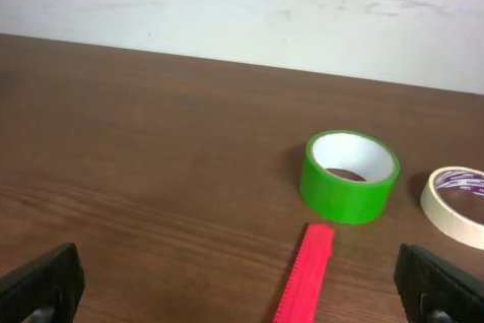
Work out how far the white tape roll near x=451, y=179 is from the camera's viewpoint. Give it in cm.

35.8 cm.

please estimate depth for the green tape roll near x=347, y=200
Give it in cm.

30.2 cm.

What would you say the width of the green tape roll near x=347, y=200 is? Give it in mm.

81 mm.

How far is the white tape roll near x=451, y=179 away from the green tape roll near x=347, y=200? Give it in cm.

14.4 cm.

